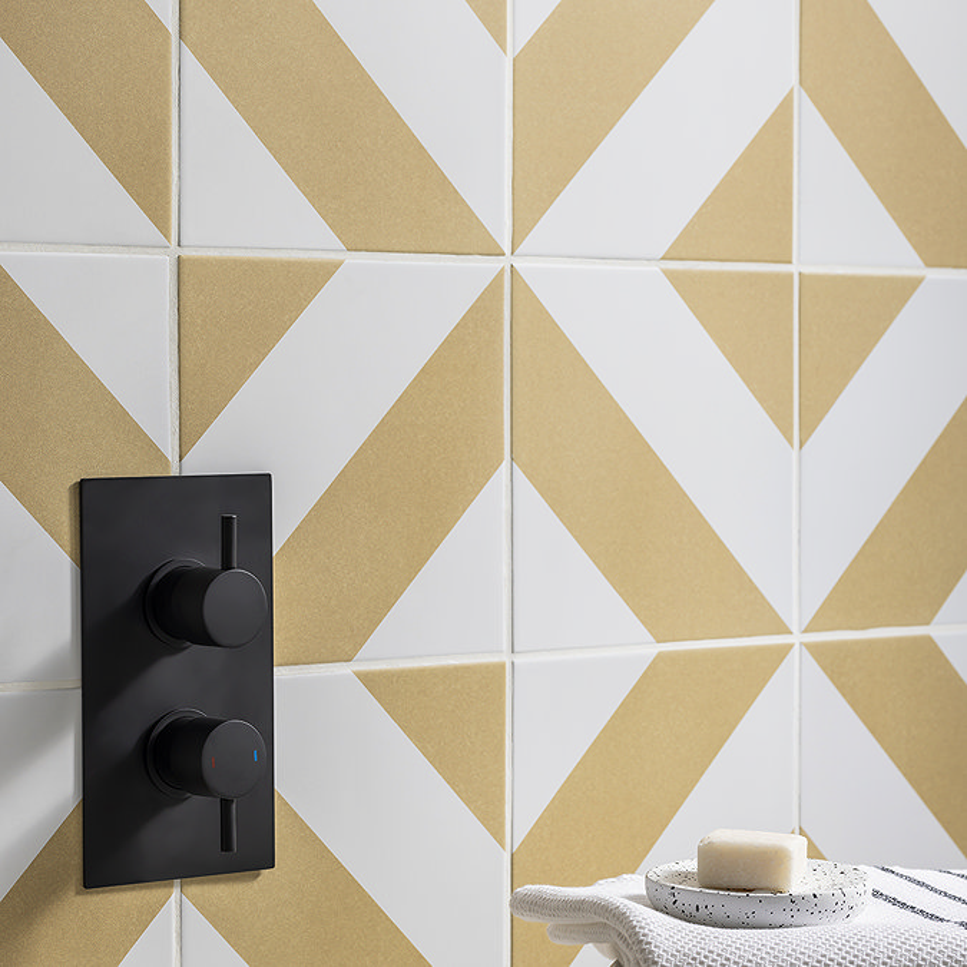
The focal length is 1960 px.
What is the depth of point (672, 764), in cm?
111.6
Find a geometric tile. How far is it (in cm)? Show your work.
Location: (360, 439)
Endpoints: (305, 261), (423, 653)
Span in pixels = √((423 − 305)² + (653 − 261)²) = 409 px
Real span ≈ 22.0 cm
Distance = focal length × real span / span in pixels = 1960 × 22.0 / 409 = 105.4 cm
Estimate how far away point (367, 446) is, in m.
1.053
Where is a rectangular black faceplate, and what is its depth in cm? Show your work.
Location: (166, 675)
Endpoints: (164, 878), (166, 477)
Span in pixels = √((166 − 164)² + (878 − 477)²) = 401 px
Real span ≈ 20.7 cm
Distance = focal length × real span / span in pixels = 1960 × 20.7 / 401 = 101.2 cm
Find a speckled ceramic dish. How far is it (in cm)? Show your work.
Location: (759, 906)
Endpoints: (648, 897), (866, 897)
Span in pixels = 866 − 648 = 218 px
Real span ≈ 10.1 cm
Distance = focal length × real span / span in pixels = 1960 × 10.1 / 218 = 90.8 cm
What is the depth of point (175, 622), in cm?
99.1
